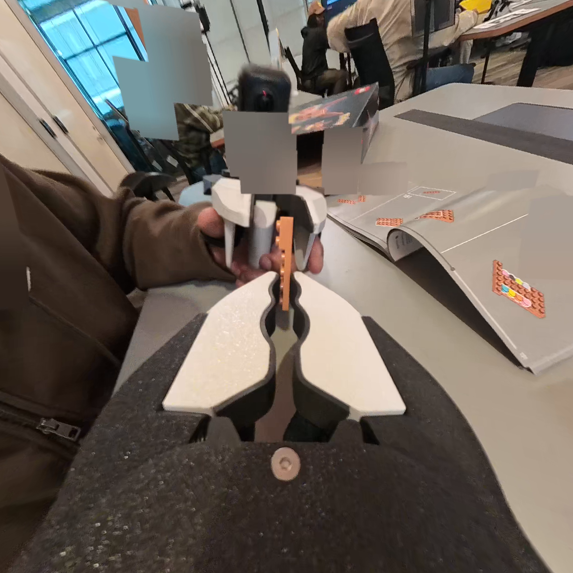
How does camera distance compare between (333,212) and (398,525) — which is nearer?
(398,525)

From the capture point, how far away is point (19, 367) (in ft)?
0.639

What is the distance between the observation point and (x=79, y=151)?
107.97 inches

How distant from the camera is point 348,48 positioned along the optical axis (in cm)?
195.9

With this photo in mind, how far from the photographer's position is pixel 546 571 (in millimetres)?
41

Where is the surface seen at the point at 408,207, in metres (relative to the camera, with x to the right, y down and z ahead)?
(0.152, -0.097, 0.312)

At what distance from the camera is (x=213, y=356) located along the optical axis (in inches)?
3.05

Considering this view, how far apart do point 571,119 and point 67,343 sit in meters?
0.694

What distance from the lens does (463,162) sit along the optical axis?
36.6cm

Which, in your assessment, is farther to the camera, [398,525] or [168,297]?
[168,297]

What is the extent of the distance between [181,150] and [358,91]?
179.0 centimetres

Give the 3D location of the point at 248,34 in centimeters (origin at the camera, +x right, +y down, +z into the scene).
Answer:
(-73.2, -492.8, 495.3)

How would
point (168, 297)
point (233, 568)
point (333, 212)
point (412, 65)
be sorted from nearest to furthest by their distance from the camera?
1. point (233, 568)
2. point (168, 297)
3. point (333, 212)
4. point (412, 65)

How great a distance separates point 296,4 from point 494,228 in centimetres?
698.9

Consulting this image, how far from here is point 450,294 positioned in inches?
8.67

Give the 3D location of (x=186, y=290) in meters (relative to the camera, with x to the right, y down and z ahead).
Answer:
(-0.138, 0.007, 0.344)

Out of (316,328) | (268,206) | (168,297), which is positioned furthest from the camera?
(168,297)

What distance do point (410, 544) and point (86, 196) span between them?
1.443 feet

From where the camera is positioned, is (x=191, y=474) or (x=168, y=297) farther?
(x=168, y=297)

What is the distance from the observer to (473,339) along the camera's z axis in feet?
0.618

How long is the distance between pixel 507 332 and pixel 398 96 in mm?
2400

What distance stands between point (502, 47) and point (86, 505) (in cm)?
624.1

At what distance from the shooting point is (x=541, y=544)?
0.114 meters
